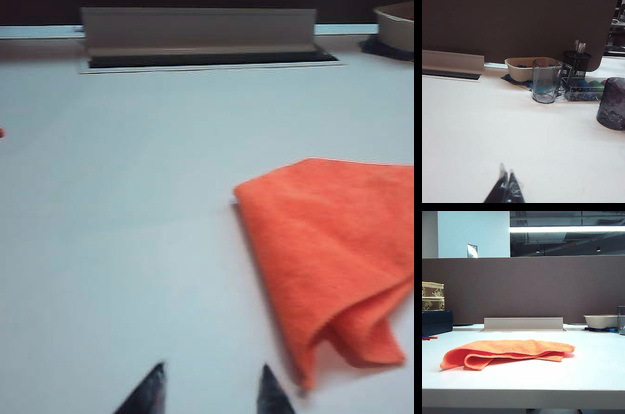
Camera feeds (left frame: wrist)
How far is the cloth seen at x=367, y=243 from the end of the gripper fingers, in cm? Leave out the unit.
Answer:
21.3
